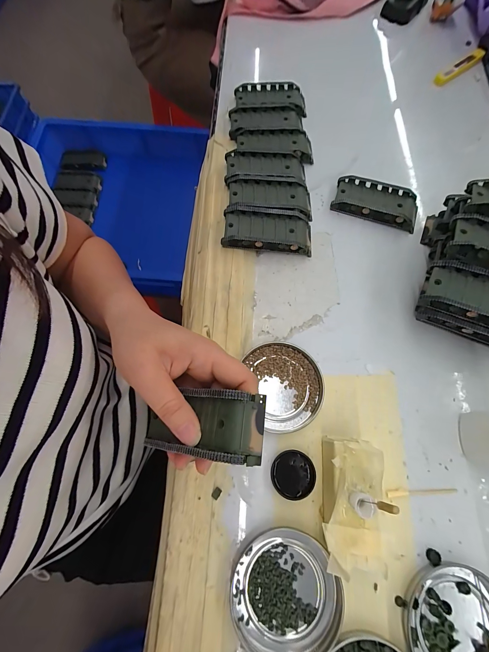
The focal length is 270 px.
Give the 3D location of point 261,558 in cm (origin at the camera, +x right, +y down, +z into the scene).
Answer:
(1.3, 17.7, 20.7)

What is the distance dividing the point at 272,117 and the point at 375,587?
1.616 feet

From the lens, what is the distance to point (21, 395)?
177 mm

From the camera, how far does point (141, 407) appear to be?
0.326 m

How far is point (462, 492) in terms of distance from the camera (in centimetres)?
22.6

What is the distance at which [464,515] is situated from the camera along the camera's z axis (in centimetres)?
22.1

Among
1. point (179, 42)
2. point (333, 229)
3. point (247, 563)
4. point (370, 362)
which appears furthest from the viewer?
point (179, 42)

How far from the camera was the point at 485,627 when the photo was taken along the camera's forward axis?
19.7cm

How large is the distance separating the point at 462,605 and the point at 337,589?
92 mm

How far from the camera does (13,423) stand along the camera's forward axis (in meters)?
0.173

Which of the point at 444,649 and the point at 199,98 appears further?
the point at 199,98

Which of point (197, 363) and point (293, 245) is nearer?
point (197, 363)

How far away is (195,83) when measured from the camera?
743 millimetres

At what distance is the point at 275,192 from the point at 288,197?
1.6cm

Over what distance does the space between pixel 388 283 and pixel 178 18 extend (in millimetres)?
843

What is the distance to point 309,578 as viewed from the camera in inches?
8.04

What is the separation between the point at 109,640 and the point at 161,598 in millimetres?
842

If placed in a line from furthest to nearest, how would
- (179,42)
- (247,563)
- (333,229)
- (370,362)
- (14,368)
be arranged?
(179,42) → (333,229) → (370,362) → (247,563) → (14,368)

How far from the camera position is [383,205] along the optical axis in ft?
1.037

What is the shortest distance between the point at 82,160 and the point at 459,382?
81.1 cm

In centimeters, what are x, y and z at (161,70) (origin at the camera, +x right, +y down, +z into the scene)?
(-23.2, -71.6, 76.0)

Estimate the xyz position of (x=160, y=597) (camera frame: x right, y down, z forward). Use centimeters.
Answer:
(-6.2, 20.0, 20.0)

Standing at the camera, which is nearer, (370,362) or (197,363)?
(197,363)
